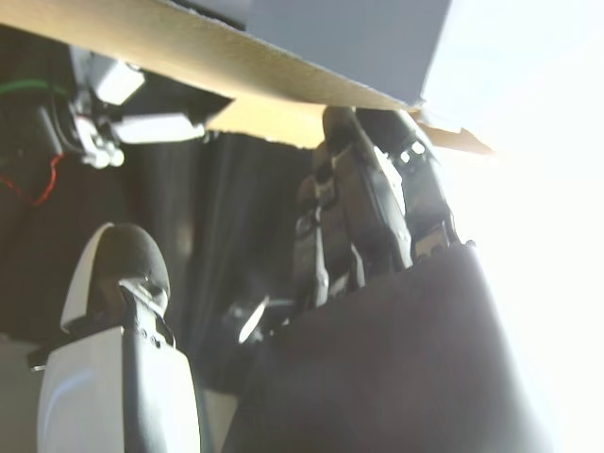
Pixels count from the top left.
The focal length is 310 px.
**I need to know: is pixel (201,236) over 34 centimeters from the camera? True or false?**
True

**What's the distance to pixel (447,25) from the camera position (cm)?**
8.4 centimeters

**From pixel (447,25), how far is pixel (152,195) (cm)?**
82.4 centimeters

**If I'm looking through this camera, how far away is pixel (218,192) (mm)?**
796 millimeters

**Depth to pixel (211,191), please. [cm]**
79.8 centimeters

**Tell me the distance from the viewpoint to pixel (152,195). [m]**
0.768 meters

